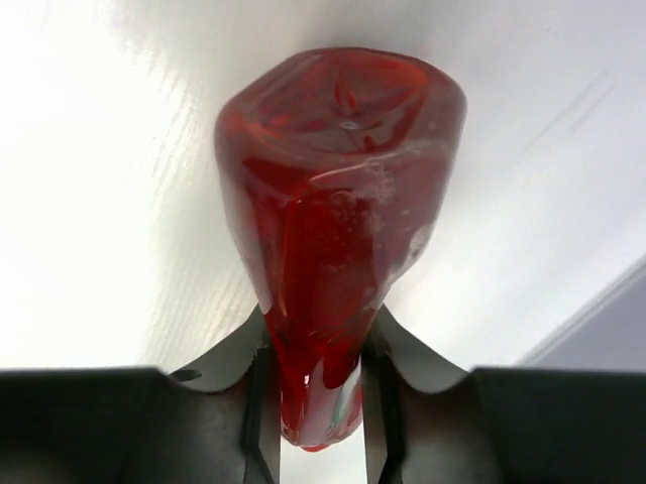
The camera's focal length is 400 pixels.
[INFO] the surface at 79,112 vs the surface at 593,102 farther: The surface at 593,102
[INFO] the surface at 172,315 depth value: 7.5 in
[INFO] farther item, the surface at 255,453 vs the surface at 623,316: The surface at 623,316
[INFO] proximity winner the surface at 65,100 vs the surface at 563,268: The surface at 65,100
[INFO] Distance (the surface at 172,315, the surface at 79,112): 4.0 in
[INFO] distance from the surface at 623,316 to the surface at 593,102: 8.7 in
